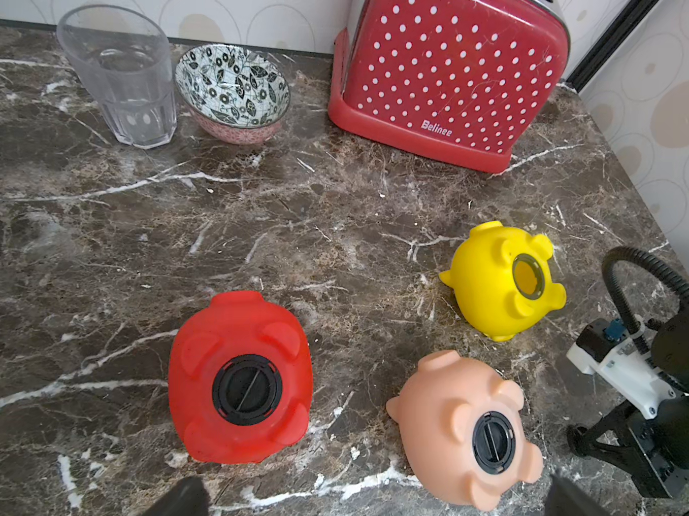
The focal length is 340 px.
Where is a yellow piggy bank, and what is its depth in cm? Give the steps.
Pixel: (499, 280)
Edges: (458, 303), (552, 246)
Apparent size = sqrt((552 - 458)^2 + (303 - 246)^2) = 110 px
Physical size: about 11.1 cm
Depth = focal length * physical size / apparent size = 340 * 11.1 / 110 = 34.3 cm
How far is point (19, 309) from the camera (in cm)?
28.5
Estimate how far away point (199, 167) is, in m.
0.39
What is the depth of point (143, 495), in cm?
26.6
